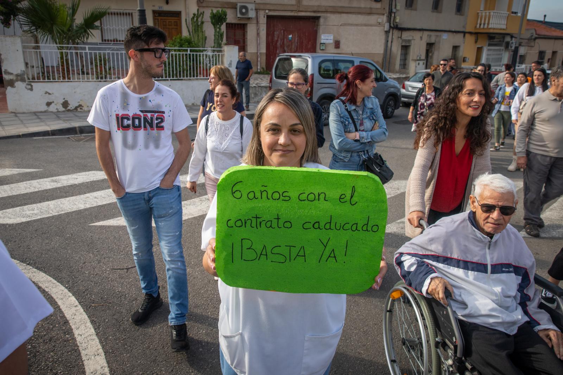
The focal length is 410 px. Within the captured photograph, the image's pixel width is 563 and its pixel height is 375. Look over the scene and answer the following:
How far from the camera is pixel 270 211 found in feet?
4.84

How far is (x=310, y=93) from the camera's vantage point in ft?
38.5

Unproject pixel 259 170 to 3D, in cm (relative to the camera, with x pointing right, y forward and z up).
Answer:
(-7, 141, 6)

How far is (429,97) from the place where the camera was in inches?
320

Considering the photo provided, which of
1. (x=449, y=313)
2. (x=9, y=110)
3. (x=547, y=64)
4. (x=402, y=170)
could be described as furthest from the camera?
(x=547, y=64)

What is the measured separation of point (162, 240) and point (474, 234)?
207 centimetres

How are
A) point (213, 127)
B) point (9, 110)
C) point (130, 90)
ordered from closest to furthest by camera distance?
1. point (130, 90)
2. point (213, 127)
3. point (9, 110)

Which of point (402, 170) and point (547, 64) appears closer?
point (402, 170)

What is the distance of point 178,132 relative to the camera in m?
3.08

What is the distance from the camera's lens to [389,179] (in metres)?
4.12

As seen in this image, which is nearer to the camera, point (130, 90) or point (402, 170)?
point (130, 90)

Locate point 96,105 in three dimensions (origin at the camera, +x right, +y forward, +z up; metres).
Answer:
(-1.24, 2.79, 0.56)

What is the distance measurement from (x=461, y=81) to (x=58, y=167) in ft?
21.8

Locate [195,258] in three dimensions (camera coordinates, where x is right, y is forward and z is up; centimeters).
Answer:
(-90, 432, -74)

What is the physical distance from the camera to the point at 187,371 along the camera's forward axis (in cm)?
274

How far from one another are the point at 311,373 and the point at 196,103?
44.8ft

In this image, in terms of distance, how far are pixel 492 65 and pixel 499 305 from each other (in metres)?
35.1

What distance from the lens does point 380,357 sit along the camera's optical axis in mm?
2967

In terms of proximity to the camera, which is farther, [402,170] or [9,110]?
[9,110]

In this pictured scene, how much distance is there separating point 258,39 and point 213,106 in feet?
59.4

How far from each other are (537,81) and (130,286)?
8.16 m

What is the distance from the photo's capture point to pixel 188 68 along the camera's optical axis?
14008 mm

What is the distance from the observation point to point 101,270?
13.0 feet
